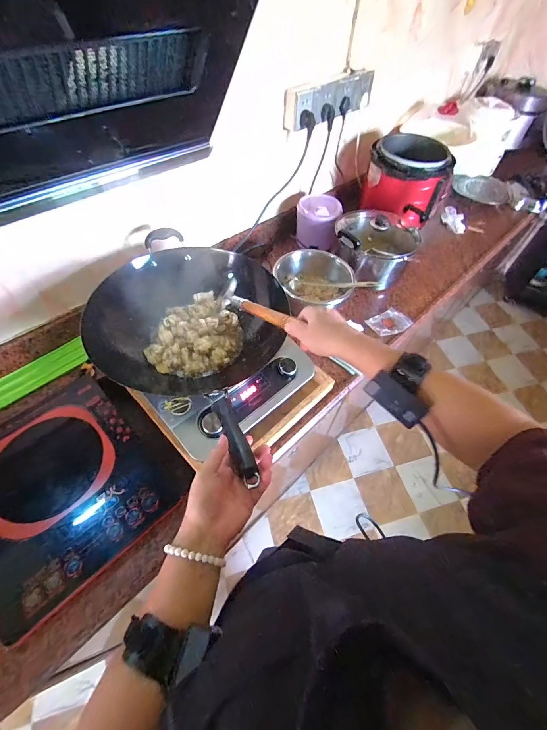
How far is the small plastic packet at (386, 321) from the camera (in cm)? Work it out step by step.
Opposite edges: (365, 320), (413, 323)
True span ≈ 14.7 cm
Span in the image = √((413 − 365)² + (323 − 320)²) = 48 px
Focal length ≈ 310 px
Depth = focal length × true span ÷ span in the image = 310 × 14.7 ÷ 48 = 94.9 cm
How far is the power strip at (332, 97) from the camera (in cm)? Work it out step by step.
Opposite edges: (283, 112), (371, 86)
True span ≈ 27.4 cm
Span in the image = √((371 − 283)² + (112 − 86)²) = 92 px
Depth = focal length × true span ÷ span in the image = 310 × 27.4 ÷ 92 = 92.3 cm
